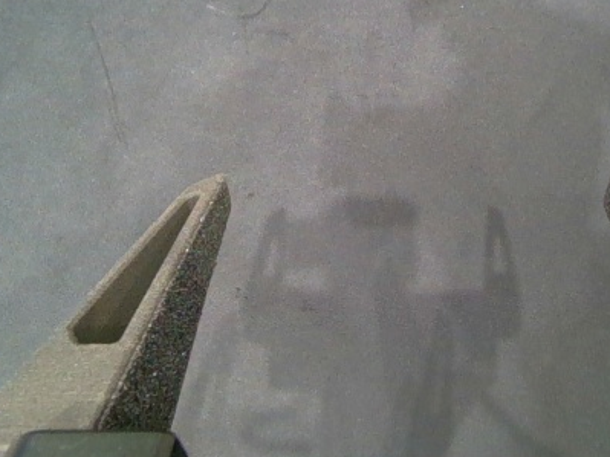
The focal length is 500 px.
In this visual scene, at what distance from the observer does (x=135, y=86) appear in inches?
9.53

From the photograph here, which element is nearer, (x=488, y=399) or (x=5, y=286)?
(x=488, y=399)

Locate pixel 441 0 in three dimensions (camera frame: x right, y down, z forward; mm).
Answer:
(64, -107, 223)

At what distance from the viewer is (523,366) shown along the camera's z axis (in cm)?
22.7

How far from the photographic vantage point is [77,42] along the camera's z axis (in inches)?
9.61

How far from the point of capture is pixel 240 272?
9.49 inches

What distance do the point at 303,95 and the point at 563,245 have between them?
0.142 meters

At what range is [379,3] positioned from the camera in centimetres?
22.7

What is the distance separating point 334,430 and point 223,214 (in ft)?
0.514

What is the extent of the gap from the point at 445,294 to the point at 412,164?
0.064 metres

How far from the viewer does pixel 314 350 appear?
0.783 feet

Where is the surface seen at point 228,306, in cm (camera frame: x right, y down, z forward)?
(-3.5, 3.6, 24.2)

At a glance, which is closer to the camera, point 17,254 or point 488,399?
point 488,399

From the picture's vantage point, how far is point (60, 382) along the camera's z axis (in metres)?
0.076

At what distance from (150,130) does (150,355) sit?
0.176 metres

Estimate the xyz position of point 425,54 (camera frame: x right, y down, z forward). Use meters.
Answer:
(0.057, -0.082, 0.225)

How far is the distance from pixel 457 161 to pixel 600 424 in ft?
0.476

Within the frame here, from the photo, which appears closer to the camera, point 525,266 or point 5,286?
point 525,266

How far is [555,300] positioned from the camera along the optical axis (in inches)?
8.82

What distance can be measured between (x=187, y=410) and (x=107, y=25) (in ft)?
0.604

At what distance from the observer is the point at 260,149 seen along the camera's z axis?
9.32 inches
